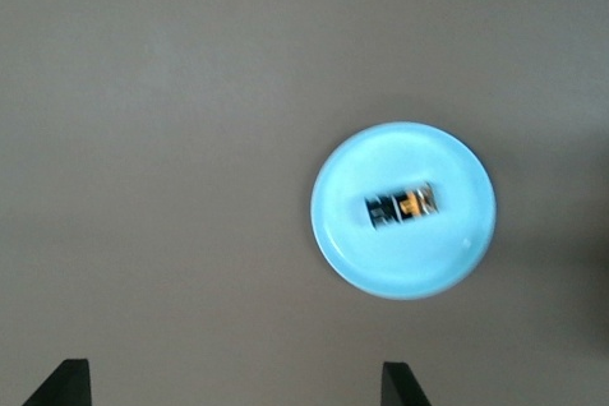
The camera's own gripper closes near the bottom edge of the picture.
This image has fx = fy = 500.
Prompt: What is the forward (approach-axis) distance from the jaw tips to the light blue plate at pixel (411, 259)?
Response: Along where the gripper points, the separation between its tips and the light blue plate at pixel (411, 259) is 14.5 inches.

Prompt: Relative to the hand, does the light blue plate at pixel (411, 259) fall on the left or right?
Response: To line up with the light blue plate at pixel (411, 259), the gripper must shift right.

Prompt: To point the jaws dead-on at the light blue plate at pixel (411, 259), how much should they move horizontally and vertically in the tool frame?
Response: Aligning the claw with the light blue plate at pixel (411, 259) in the gripper's own frame takes 6.5 inches right and 1.3 inches down.

